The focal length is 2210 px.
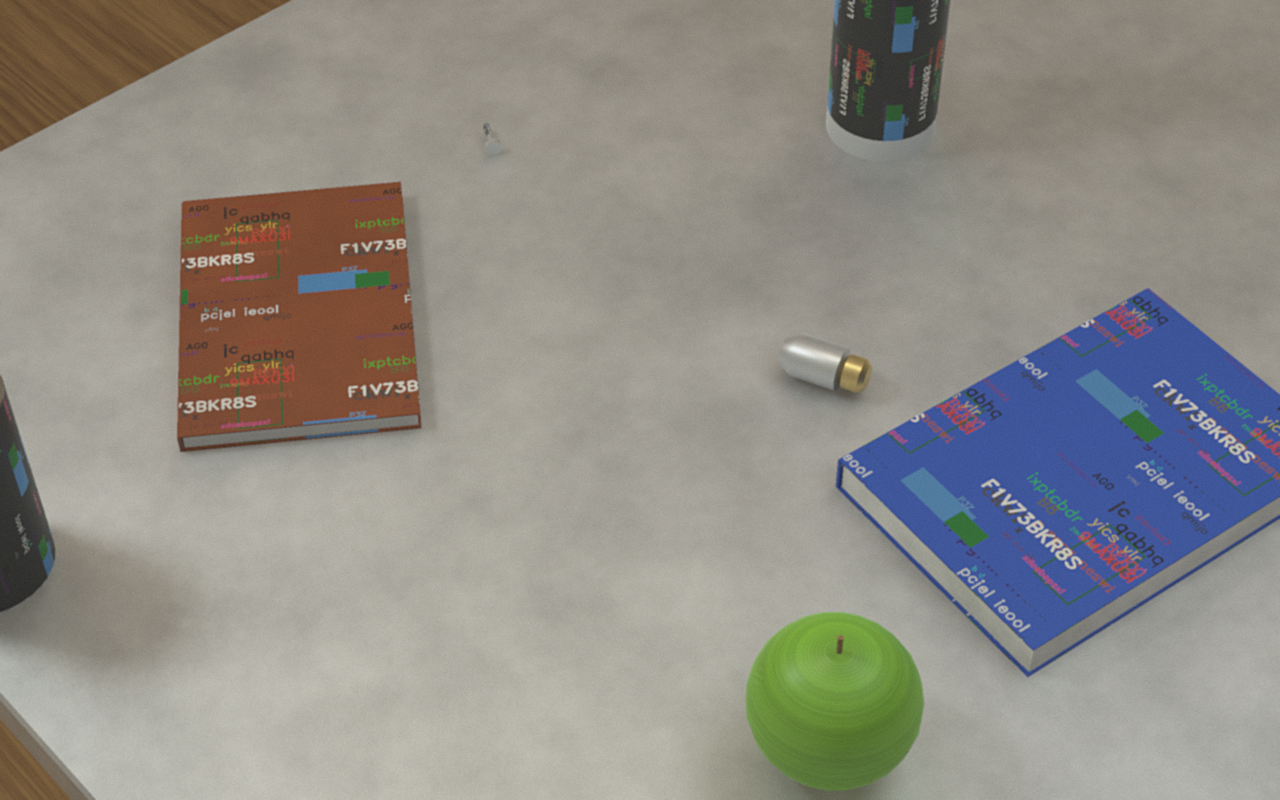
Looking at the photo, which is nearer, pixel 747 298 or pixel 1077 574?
pixel 1077 574

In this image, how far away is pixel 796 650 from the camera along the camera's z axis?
931 mm

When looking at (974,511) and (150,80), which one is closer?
(974,511)

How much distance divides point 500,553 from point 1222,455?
351 mm

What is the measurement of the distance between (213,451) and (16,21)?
150.4 centimetres

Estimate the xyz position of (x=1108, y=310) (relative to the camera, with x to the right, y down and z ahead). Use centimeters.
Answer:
(24.1, -4.6, 113.4)

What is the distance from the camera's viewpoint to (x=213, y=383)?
1116mm

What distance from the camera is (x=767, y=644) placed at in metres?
0.951

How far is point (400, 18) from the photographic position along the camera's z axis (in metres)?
1.338

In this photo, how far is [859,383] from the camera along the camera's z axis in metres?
1.110

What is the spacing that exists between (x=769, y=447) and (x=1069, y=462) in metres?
0.147

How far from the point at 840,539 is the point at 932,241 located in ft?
0.716

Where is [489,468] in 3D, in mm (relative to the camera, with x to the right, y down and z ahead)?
(-74, 34, 1091)

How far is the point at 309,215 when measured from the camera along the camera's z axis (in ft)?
3.942

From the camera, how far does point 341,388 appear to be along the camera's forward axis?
1.113 meters

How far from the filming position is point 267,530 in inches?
41.93
